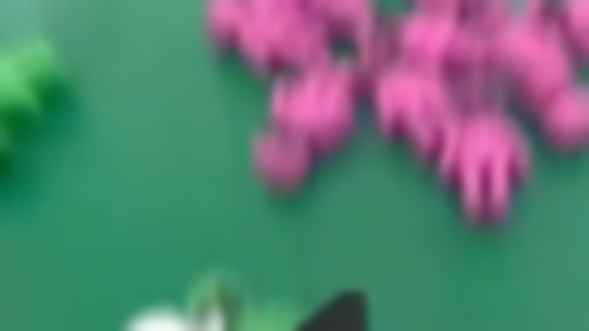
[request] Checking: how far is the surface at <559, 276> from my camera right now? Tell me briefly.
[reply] Approximately 13.8 centimeters.
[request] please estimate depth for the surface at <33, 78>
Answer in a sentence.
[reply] That's 19.3 centimeters.
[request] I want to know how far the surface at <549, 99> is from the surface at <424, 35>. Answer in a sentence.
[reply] It's about 3.8 centimeters.
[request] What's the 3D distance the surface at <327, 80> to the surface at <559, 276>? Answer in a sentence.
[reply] I get 7.4 centimeters.
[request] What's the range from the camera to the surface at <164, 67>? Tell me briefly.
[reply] About 20.2 centimeters.
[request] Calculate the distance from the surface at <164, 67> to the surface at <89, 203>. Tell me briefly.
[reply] Estimated: 4.7 centimeters.
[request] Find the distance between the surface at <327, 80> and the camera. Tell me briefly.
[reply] Roughly 17.5 centimeters from the viewpoint.
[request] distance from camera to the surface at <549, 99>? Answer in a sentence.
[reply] The surface at <549, 99> sits about 15.8 centimeters away.
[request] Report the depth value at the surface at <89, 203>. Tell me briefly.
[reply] Roughly 17.3 centimeters.
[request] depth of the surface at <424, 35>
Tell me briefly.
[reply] Close to 17.8 centimeters.
